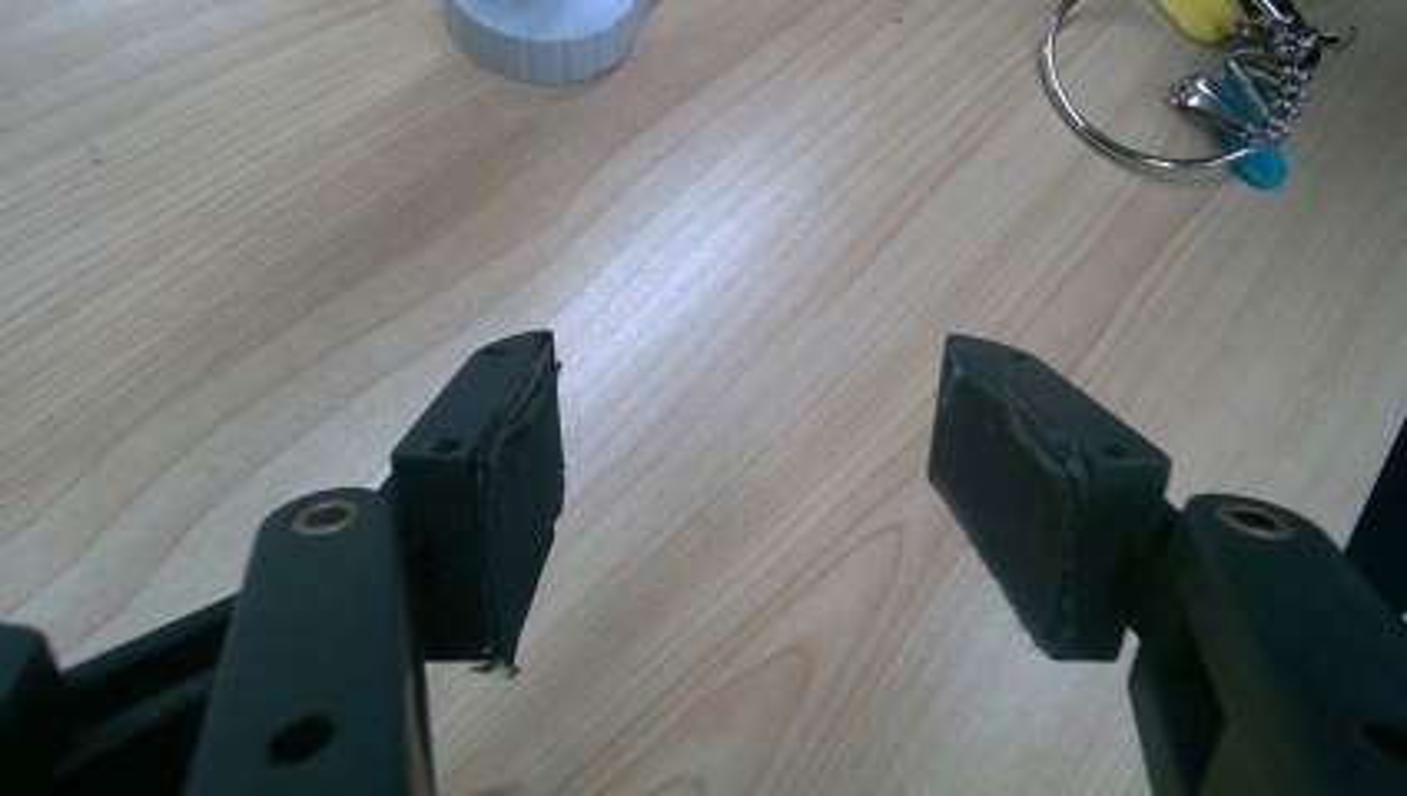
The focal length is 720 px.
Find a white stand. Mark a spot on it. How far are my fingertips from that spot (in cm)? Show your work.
Where the fingertips would meet: pixel (735, 367), depth ≈ 10.8 cm
White stand: pixel (549, 41), depth ≈ 20.5 cm
Ahead = object depth - fingertip depth = 20.5 - 10.8 = 9.7 cm
Right of the fingertips ≈ -4.9 cm
Down from the fingertips ≈ -9.7 cm
Distance = √(ahead² + right² + down²) = √(9.7² + (-4.9)² + (-9.7)²) = 14.6 cm
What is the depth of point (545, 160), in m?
0.20
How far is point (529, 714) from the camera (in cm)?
15.3
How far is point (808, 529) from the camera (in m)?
0.18
